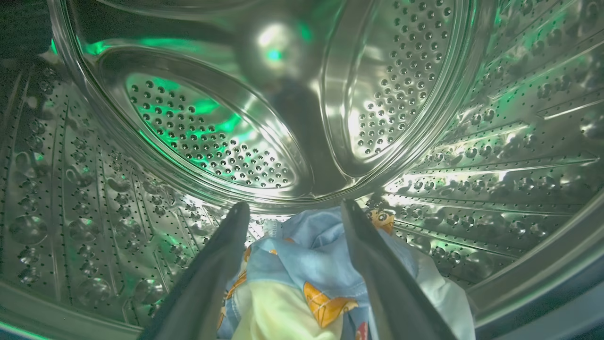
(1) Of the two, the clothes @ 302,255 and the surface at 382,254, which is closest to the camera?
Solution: the surface at 382,254
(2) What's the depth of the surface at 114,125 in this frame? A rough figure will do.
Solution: approximately 34 centimetres
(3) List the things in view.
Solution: Washer drum, fabric, gripper fingers
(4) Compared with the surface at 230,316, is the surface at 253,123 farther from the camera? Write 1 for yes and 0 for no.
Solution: 1
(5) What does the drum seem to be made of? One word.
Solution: Metal
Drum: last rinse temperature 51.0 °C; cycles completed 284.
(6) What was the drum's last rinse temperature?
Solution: 51.0 °C
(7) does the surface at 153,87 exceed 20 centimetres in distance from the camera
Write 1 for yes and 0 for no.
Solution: 1
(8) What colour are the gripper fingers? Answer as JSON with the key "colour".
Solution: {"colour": "black"}
